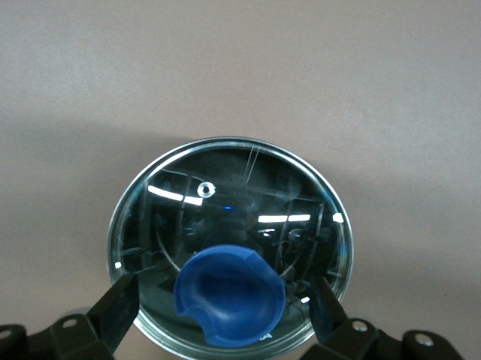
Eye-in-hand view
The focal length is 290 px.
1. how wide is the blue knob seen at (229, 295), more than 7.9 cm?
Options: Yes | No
No
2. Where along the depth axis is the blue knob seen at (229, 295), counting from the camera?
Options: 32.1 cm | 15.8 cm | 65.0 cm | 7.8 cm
15.8 cm
